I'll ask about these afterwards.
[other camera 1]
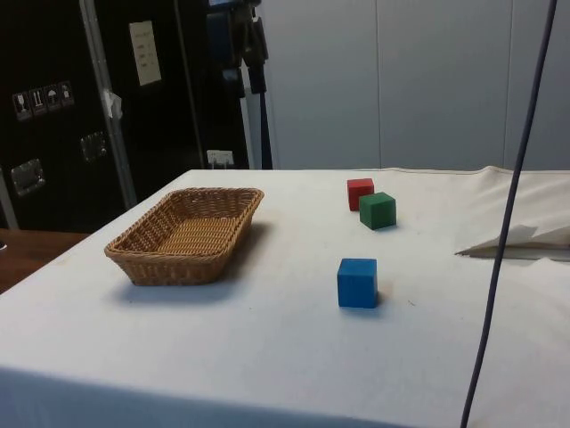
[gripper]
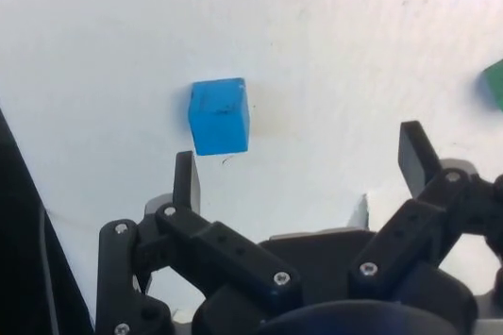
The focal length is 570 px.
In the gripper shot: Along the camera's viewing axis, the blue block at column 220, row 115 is 50.5 cm out.
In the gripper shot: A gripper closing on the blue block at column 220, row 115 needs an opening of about 5.4 cm.
